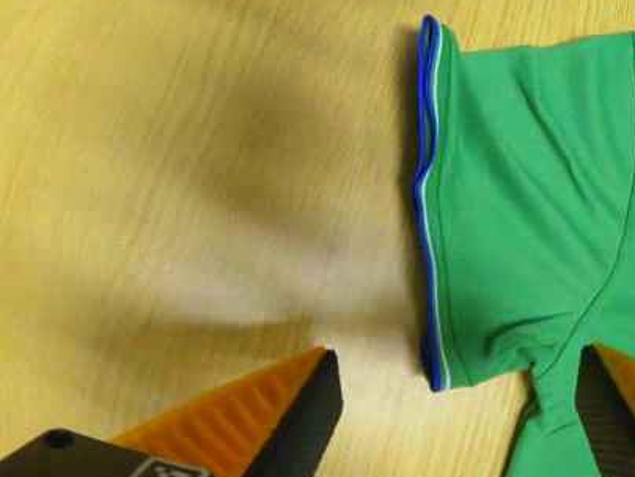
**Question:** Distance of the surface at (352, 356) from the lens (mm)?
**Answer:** 183 mm

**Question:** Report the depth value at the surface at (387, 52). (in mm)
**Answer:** 186 mm

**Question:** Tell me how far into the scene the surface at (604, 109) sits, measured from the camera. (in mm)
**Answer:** 194 mm

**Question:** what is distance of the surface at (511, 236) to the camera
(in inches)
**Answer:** 7.4 in

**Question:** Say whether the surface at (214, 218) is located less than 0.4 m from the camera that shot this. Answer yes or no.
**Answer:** Yes

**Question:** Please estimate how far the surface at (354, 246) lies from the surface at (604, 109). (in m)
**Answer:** 0.135 m

